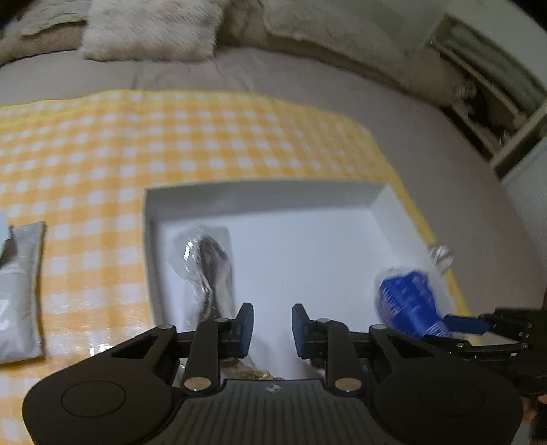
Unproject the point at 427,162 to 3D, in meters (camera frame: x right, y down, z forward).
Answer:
(0.423, -0.232, 0.576)

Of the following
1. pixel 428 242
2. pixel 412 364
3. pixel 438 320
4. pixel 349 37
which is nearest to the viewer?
pixel 412 364

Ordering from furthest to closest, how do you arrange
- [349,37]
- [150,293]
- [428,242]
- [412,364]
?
[349,37]
[428,242]
[150,293]
[412,364]

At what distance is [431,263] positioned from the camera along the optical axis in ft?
0.937

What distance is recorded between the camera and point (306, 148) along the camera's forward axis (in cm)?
39.6

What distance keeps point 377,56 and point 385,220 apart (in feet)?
2.729

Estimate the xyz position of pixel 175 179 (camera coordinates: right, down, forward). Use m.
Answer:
(-0.116, -0.081, 0.281)

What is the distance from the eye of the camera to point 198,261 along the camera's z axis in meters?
0.230

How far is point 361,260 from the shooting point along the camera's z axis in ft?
1.019

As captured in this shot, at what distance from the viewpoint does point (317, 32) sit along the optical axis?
60.2cm

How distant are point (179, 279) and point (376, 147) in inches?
19.14

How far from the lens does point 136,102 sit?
0.325 metres

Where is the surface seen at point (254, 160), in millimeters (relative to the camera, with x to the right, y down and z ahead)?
(-25, -120, 339)

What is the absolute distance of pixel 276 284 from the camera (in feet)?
0.833

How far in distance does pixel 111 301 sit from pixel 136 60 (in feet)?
1.795

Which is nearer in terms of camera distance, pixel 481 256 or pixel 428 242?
pixel 428 242

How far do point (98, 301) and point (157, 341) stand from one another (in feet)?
0.519

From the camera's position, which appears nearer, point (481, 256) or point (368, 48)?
point (481, 256)

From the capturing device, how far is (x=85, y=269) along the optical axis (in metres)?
0.194

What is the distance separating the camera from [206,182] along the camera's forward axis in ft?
0.752

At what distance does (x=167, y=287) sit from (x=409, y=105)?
1.081 metres

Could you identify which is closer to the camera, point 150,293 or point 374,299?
point 150,293

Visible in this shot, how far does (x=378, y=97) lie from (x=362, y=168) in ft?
1.638
